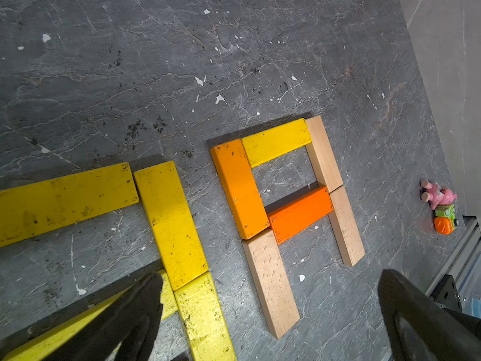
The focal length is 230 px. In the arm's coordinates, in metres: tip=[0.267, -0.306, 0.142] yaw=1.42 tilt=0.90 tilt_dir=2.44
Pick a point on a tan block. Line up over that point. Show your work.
Tan block: at (271, 282)
Spot straight below the gripper: (195, 258)
Error right in the image ≈ 0.075 m
Error up in the image ≈ -0.026 m
Image right, in the arm's axes = (cos(yaw), sin(yaw)) = (cos(1.42), sin(1.42)) = (0.150, 0.989)
Image up, in the arm's axes = (-sin(yaw), cos(yaw)) = (-0.989, 0.150)
Move = error right * image right + error up * image up = 0.075 * (0.150, 0.989) + (-0.026) * (-0.989, 0.150) = (0.037, 0.070) m
New position = tip + move = (0.267, -0.306) + (0.037, 0.070) = (0.304, -0.236) m
Distance to move = sqrt(0.037^2 + 0.070^2) = 0.079 m
Already lined up (within 0.02 m)? 0.079 >= 0.02, so no
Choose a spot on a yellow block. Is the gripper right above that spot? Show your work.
Yellow block: at (205, 314)
Spot straight below the gripper: (195, 258)
Error right in the image ≈ 0.011 m
Error up in the image ≈ -0.041 m
Image right, in the arm's axes = (cos(yaw), sin(yaw)) = (cos(1.42), sin(1.42)) = (0.150, 0.989)
Image up, in the arm's axes = (-sin(yaw), cos(yaw)) = (-0.989, 0.150)
Move = error right * image right + error up * image up = 0.011 * (0.150, 0.989) + (-0.041) * (-0.989, 0.150) = (0.042, 0.005) m
New position = tip + move = (0.267, -0.306) + (0.042, 0.005) = (0.309, -0.301) m
Distance to move = sqrt(0.042^2 + 0.005^2) = 0.042 m
Lined up (within 0.02 m)? 0.042 >= 0.02, so no
